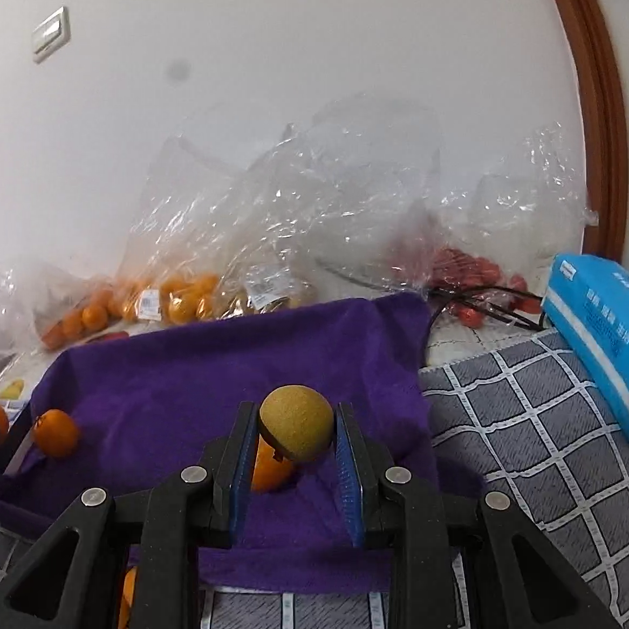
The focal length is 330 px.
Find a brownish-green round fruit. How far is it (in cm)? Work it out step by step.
Pixel: (296, 431)
Edge pixels: (270, 393), (325, 450)
Size in pixels = √((325 - 270)² + (450 - 393)²) = 79 px
True size ≈ 2.8 cm
Distance = focal length · true size / size in pixels = 330 · 2.8 / 79 = 11.7 cm
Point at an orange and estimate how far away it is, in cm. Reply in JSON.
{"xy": [55, 432], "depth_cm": 20.4}
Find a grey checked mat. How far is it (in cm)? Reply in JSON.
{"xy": [533, 435], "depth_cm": 16.2}
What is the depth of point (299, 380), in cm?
25.2
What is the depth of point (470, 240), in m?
0.32
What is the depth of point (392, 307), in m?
0.29
